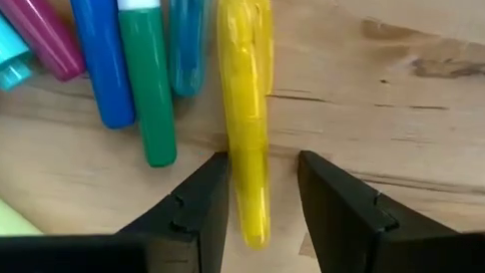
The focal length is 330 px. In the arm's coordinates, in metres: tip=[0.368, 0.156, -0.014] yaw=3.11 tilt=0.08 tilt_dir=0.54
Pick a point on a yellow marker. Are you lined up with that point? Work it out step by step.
Yellow marker: pixel (246, 118)
Spot straight below the gripper: (267, 164)
Offset right in the image ≈ -0.007 m
Offset up in the image ≈ 0.021 m
Image right, in the arm's axes = (cos(yaw), sin(yaw)) = (cos(3.11), sin(3.11)) = (-1.000, 0.032)
Image up, in the arm's axes = (-sin(yaw), cos(yaw)) = (-0.032, -1.000)
Move = offset right * image right + offset up * image up = -0.007 * (-1.000, 0.032) + 0.021 * (-0.032, -1.000) = (0.006, -0.021) m
Target = tip + move = (0.368, 0.156) + (0.006, -0.021) = (0.374, 0.135) m
Length of the move = sqrt(0.006^2 + (-0.021)^2) = 0.022 m
Lined up (within 0.02 m)? 0.022 >= 0.02, so no
